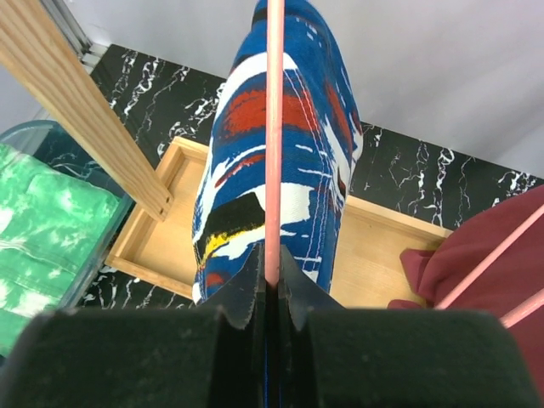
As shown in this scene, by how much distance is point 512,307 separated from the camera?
1.073 ft

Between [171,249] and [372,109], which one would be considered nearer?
[171,249]

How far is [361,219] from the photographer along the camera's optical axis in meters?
0.57

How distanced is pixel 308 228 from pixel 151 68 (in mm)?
648

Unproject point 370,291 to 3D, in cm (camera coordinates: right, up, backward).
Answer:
(15.1, -13.3, -52.9)

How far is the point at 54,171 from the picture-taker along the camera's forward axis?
532mm

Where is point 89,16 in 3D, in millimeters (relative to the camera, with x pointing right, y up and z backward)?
(-367, 378, -650)

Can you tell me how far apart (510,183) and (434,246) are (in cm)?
21.4

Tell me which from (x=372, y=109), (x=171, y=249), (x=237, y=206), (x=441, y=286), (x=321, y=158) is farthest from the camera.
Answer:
(x=372, y=109)

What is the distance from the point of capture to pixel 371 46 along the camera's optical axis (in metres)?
0.49

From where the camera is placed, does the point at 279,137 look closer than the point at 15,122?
Yes

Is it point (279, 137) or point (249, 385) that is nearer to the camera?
point (249, 385)

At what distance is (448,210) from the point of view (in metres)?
0.59

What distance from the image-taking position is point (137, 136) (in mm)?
625

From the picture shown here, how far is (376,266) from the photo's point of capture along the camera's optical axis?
0.54 meters

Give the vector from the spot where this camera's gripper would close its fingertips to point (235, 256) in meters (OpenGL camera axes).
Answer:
(-0.017, -0.004, -0.009)

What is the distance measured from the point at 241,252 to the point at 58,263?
0.44 meters

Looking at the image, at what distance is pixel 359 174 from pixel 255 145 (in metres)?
0.46

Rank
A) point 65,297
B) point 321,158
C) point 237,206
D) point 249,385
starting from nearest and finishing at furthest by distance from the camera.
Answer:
point 249,385, point 237,206, point 321,158, point 65,297

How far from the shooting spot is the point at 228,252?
16.2 cm

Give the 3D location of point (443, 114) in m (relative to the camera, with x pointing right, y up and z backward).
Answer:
(0.284, 0.158, -0.560)

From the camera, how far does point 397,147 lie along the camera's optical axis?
0.63m

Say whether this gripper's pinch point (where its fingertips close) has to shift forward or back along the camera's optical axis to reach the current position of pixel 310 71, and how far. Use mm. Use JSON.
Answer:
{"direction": "forward", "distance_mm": 73}

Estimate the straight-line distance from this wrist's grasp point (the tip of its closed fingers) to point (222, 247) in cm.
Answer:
2.9

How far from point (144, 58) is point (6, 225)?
41.1 cm

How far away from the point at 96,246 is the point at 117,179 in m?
0.12

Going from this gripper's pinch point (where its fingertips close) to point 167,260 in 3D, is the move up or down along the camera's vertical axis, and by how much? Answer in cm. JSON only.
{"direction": "down", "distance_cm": 6.6}
